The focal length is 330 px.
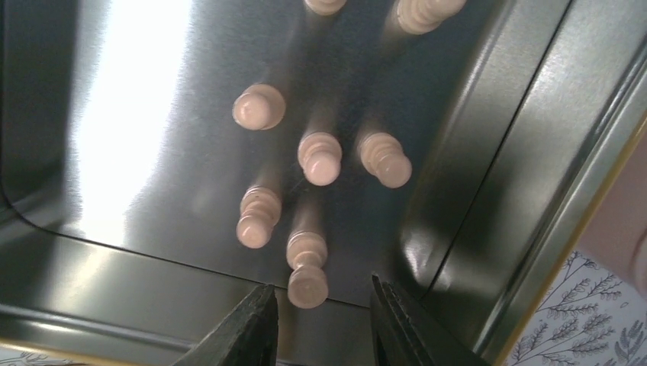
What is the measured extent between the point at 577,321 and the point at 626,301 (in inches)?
1.00

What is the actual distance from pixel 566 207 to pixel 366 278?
0.277 ft

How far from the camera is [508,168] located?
0.411 ft

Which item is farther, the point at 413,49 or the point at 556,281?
the point at 556,281

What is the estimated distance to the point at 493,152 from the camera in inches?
5.25

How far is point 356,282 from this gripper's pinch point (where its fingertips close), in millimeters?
57

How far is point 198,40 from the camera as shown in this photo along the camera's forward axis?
0.373ft

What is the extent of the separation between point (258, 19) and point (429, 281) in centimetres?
13.2

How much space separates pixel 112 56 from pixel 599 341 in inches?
10.44

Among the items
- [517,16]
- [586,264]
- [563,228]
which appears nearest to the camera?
[563,228]

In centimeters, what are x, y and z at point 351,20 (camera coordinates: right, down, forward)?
(0.9, -5.8, 11.5)

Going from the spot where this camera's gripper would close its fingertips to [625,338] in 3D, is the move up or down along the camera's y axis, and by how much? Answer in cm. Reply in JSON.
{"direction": "down", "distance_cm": 4.8}

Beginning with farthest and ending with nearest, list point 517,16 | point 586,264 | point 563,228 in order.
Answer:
point 586,264, point 517,16, point 563,228

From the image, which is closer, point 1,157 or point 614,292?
point 1,157

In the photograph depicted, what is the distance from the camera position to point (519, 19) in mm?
118

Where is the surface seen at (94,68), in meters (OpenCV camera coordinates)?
(-0.081, -0.041, 0.114)

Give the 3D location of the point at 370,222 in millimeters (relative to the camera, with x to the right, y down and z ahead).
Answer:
(20, 16, 141)

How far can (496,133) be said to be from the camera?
0.13 metres

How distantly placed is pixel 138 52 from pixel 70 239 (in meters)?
0.08

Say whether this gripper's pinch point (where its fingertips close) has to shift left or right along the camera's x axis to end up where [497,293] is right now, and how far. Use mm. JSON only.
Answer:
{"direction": "right", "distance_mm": 55}

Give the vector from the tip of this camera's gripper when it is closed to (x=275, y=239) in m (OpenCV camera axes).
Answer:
(-0.023, -0.011, 0.045)

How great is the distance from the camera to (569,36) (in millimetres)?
114

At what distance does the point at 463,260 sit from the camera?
134 millimetres

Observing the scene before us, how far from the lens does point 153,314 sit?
114mm

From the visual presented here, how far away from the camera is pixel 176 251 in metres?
0.14

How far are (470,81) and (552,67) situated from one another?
28mm

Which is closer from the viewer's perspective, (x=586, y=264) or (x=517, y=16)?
(x=517, y=16)
